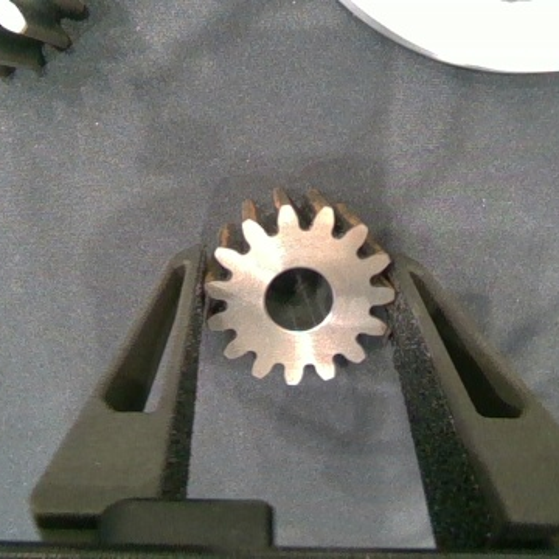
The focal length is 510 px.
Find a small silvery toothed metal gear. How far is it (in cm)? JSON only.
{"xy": [298, 286], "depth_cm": 12.9}
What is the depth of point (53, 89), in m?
0.117
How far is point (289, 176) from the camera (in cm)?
12.5
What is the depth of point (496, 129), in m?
0.124
